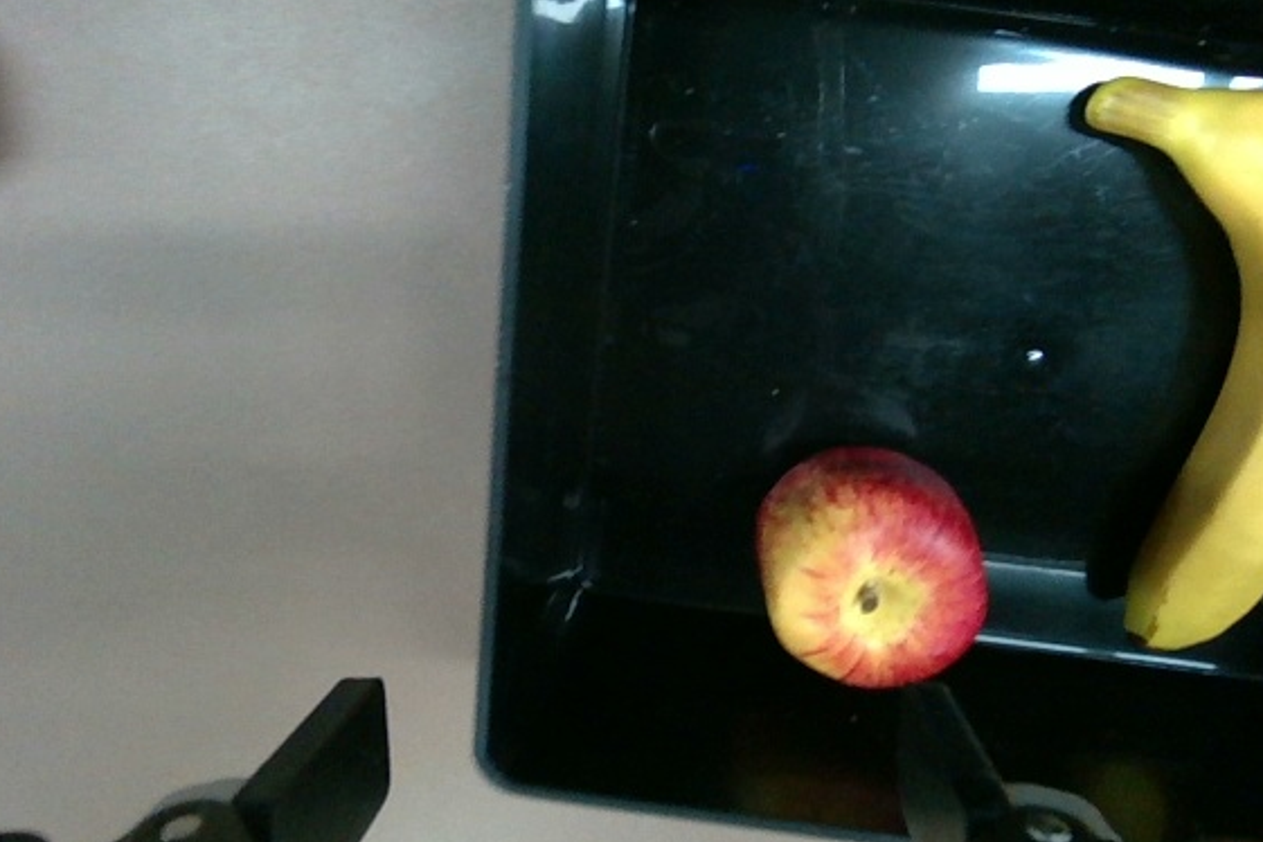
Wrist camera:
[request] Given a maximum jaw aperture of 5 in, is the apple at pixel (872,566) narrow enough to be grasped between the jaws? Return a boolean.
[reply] true
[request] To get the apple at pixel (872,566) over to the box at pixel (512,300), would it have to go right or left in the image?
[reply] left
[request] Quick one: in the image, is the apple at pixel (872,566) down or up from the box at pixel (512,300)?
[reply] down
